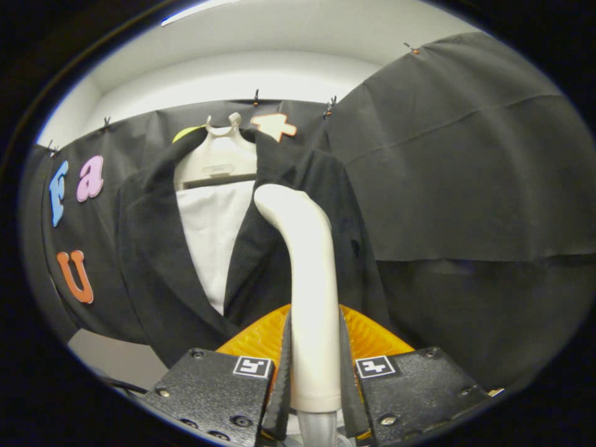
1. Roughly how far is the jacket at 264,248 from the spot at 201,202 in the actual scene? Round it.
11 centimetres
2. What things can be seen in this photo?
There is a dark jacket on a hanger, a pale curved object held in the gripper, colourful letters, an arrow shape and black sheeting held up by clips.
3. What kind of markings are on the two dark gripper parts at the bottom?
Each one has a square black-and-white marker on it.
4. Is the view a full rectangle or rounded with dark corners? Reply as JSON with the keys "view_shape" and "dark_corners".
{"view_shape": "rounded", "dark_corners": true}
5. What's the extra depth of the spot at 369,115 beyond the spot at 367,339? Round it.
49 centimetres
6. which one is more distant the spot at 374,351 or the spot at 282,85
the spot at 282,85
7. Depth ordering question: the jacket at 264,248 in front of the spot at 485,236 relative to the camera?
yes
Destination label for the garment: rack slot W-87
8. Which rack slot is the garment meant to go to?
Rack slot W-87
